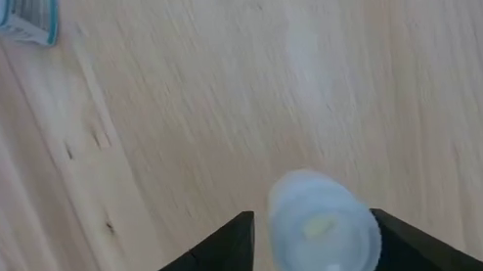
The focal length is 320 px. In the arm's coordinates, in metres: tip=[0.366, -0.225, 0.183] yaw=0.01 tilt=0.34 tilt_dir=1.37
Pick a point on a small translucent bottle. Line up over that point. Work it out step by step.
Small translucent bottle: pixel (326, 236)
Spot straight below the gripper: (310, 224)
Offset right in the picture ~ 0.003 m
Offset up in the picture ~ -0.001 m
Picture right, in the arm's axes = (cos(yaw), sin(yaw)) = (cos(0.01), sin(0.01)) = (1.000, 0.010)
Picture up, in the arm's axes = (-sin(yaw), cos(yaw)) = (-0.010, 1.000)
Move = offset right * picture right + offset up * picture up = 0.003 * (1.000, 0.010) + (-0.001) * (-0.010, 1.000) = (0.003, -0.001) m
Goal = tip + move = (0.366, -0.225) + (0.003, -0.001) = (0.369, -0.226) m
Length of the move = sqrt(0.003**2 + (-0.001)**2) = 0.003 m
Lined up already (within 0.02 m)? 0.003 < 0.02, so yes
